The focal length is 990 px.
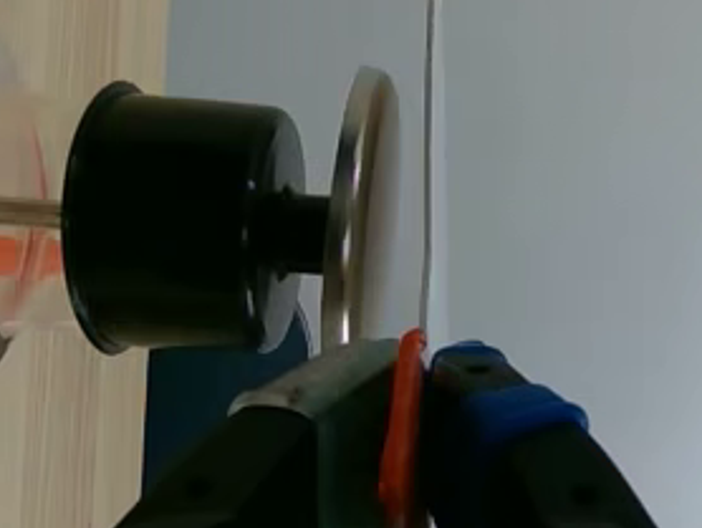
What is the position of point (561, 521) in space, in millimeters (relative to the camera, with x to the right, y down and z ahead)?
(18, 22, 82)

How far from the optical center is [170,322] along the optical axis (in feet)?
0.482

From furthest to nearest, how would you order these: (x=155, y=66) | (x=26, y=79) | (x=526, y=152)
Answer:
(x=526, y=152) > (x=155, y=66) > (x=26, y=79)

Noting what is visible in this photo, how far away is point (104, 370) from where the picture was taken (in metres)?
0.486

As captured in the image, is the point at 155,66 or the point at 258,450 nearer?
the point at 258,450

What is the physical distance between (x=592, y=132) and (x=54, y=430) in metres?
0.934

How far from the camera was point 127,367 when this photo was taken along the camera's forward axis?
51.4 centimetres

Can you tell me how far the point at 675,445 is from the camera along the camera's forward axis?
1.773m

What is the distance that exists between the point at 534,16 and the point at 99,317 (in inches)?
40.60

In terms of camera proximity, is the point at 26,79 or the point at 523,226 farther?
the point at 523,226

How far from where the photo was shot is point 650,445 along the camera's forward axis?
1784 millimetres

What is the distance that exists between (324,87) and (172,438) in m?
0.701

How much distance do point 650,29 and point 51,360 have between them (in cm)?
87.2

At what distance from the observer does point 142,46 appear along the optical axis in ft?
1.686

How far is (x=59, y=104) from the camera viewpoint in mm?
422

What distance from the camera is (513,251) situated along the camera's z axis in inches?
55.90

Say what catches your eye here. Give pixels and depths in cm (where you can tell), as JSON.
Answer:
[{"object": "disc", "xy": [430, 135]}, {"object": "black stopper", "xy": [185, 216], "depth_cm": 13.7}, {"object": "metal top plate", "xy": [359, 200]}]

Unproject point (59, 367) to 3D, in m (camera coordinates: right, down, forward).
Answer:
(-0.119, 0.044, 0.433)
